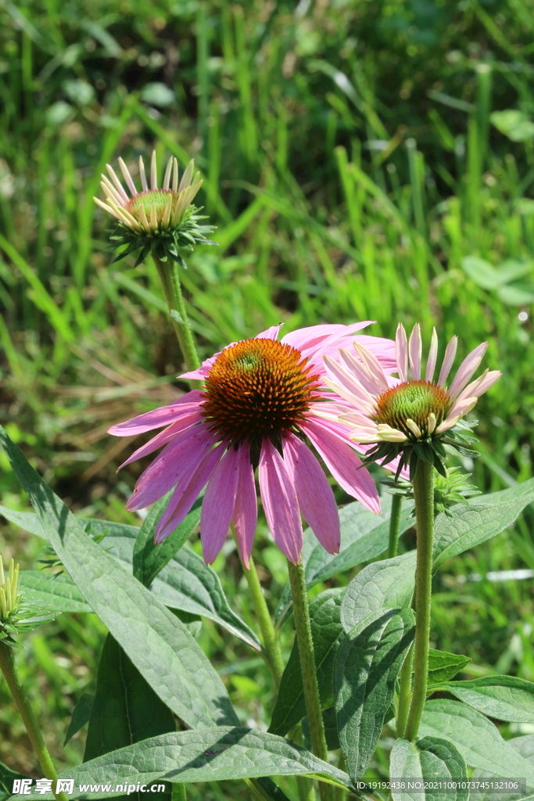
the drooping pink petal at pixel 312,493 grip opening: 1 centimeter
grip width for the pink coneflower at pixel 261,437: 10 centimeters
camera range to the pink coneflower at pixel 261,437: 43 centimeters
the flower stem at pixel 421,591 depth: 39 centimeters
